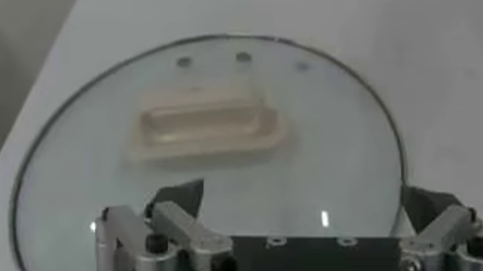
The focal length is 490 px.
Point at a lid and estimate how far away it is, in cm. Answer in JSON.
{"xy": [240, 112], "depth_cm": 33.3}
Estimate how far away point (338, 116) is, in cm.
38.8
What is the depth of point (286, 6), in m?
0.511
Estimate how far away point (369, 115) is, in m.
0.387
